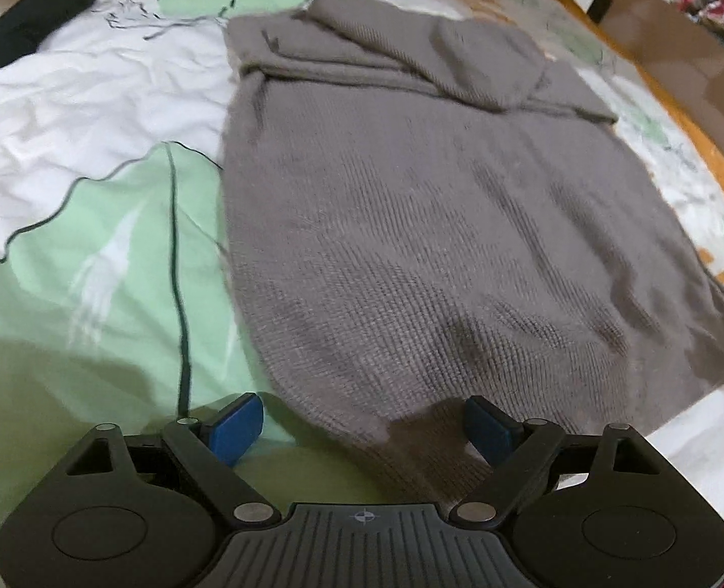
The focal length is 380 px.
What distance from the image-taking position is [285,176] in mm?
189

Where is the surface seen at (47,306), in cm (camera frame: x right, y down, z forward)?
(-14.8, 0.3, 13.2)

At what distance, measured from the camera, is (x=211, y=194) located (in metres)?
0.18

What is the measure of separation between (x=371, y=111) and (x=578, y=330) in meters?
0.19

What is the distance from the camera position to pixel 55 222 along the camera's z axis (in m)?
0.15

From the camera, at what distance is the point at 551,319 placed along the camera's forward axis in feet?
0.57

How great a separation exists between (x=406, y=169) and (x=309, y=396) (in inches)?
5.62

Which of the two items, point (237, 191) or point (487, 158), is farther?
point (487, 158)

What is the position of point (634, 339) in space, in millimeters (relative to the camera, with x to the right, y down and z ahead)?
(167, 25, 186)

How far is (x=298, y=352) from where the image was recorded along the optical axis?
0.459ft

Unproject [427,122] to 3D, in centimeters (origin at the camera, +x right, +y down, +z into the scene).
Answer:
(4.6, -12.1, 24.4)

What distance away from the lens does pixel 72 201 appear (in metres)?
0.16

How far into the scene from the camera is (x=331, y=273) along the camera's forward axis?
0.16 metres

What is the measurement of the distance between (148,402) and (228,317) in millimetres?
49

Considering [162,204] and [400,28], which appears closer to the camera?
[162,204]

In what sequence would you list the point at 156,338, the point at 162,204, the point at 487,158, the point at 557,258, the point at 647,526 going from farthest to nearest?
the point at 487,158, the point at 557,258, the point at 162,204, the point at 156,338, the point at 647,526

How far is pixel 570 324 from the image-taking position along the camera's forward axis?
17.5 cm

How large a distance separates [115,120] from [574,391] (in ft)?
1.05

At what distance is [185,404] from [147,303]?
0.160 ft

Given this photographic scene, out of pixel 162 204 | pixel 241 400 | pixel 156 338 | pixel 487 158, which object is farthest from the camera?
pixel 487 158

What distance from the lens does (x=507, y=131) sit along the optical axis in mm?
266

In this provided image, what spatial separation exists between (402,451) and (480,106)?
274 mm

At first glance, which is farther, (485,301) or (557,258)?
(557,258)
